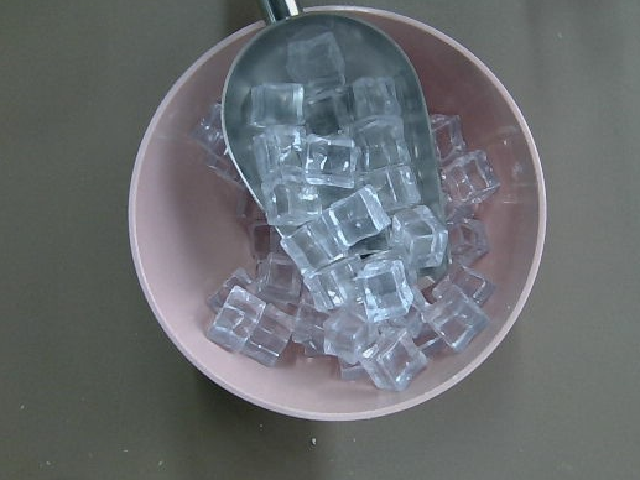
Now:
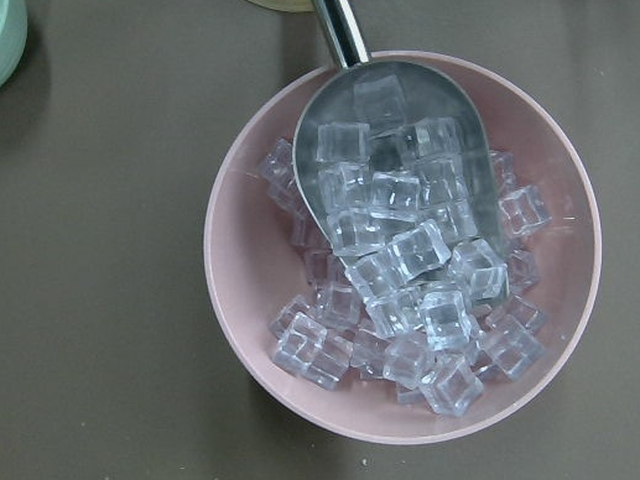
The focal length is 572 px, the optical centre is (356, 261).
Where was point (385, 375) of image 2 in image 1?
[326, 350]
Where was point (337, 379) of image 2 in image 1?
[277, 355]
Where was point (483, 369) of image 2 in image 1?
[430, 342]
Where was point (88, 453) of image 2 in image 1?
[28, 437]
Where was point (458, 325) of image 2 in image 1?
[397, 296]
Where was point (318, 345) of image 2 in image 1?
[255, 320]
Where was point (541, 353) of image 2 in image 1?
[486, 323]
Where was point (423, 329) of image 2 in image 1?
[363, 301]
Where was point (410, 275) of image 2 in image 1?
[348, 244]
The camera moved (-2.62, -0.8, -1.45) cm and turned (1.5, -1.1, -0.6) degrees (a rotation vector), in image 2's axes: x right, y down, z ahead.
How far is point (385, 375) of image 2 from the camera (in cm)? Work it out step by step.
In image 1: (326, 350)
Lens distortion: small
With the camera's turn undone = (326, 350) rotated by (-1.5, 1.1, 0.6) degrees = (336, 365)
Shift in x = 336 - 385 = -49 px
Pixels from centre = 336 - 356 = -20 px
Depth = (focal length * move right - pixels from centre * move ahead) / shift = (572 * (-2.62) - (-20) * (-1.45)) / (-49) = (-1498.64 - 29) / (-49) = -1527.64 / (-49) = 31.2 cm
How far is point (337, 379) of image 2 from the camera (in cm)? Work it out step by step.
In image 1: (277, 355)
Lens distortion: small
With the camera's turn undone = (277, 355) rotated by (-1.5, 1.1, 0.6) degrees = (287, 369)
Shift in x = 287 - 337 = -50 px
Pixels from centre = 287 - 356 = -69 px
Depth = (focal length * move right - pixels from centre * move ahead) / shift = (572 * (-2.62) - (-69) * (-1.45)) / (-50) = (-1498.64 - 100.05) / (-50) = -1598.69 / (-50) = 32.0 cm
